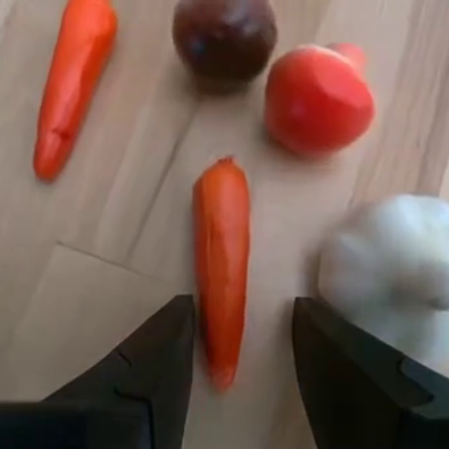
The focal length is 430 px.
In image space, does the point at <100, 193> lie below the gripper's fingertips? No
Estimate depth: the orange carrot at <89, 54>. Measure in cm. 11.6 cm
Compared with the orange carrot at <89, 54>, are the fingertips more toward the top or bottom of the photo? Bottom
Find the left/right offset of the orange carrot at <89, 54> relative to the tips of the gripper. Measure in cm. Left by 4.3 cm
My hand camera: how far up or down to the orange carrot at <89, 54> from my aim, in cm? Up by 6.2 cm
